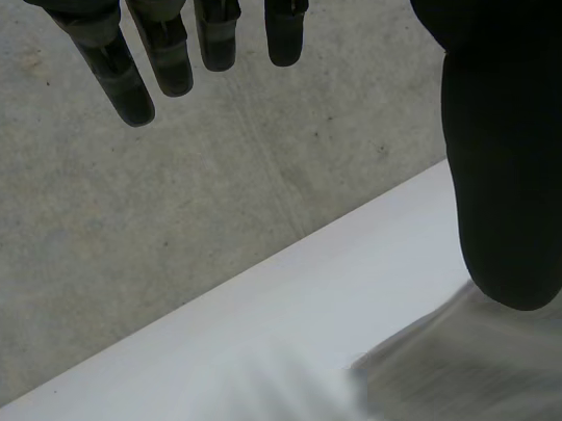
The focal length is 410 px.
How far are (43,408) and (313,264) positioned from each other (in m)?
0.402

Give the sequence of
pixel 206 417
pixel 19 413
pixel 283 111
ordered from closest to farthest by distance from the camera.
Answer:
pixel 206 417, pixel 19 413, pixel 283 111

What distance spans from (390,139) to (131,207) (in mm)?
473

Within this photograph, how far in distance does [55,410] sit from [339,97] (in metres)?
0.633

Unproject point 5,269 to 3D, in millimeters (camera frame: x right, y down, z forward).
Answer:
(-380, 82, 577)

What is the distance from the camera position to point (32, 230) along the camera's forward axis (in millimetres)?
586

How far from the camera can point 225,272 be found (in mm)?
676

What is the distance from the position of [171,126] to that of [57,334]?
1.143 feet

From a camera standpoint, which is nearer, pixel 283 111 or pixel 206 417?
pixel 206 417

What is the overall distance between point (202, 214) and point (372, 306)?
333 millimetres

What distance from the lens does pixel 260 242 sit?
694 millimetres

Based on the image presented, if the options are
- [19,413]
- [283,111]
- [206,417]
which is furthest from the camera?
[283,111]

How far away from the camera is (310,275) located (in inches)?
22.32

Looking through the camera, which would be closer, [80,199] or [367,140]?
[80,199]

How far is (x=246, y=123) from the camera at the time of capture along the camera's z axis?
0.677 meters

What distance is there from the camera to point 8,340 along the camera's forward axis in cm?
58.0

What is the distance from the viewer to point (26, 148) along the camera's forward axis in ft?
1.900

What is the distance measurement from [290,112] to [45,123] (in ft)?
1.202

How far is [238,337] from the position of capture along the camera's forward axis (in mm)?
499

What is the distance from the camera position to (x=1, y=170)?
0.571 m

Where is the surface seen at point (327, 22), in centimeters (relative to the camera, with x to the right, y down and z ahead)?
(8.1, -32.8, 71.5)

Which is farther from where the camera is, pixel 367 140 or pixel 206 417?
pixel 367 140

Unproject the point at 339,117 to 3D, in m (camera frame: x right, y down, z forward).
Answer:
(0.106, -0.165, 0.732)
